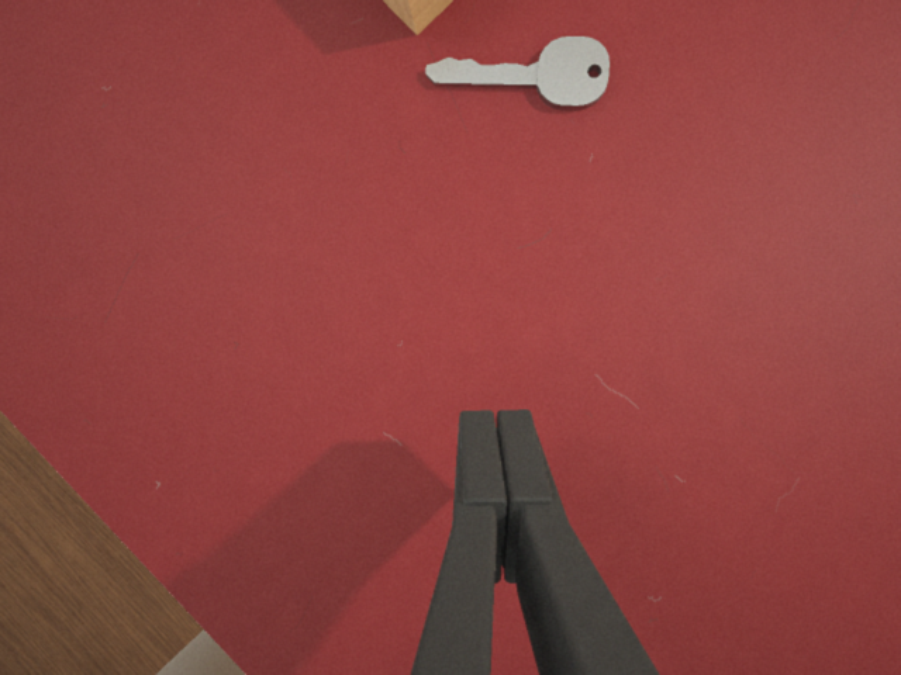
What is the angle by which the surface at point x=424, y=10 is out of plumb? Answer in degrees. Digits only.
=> 0
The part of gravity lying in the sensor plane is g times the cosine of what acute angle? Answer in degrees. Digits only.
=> 84
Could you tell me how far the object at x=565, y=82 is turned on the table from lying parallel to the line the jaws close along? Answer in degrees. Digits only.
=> 6
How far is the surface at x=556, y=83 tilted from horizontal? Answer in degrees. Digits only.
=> 0
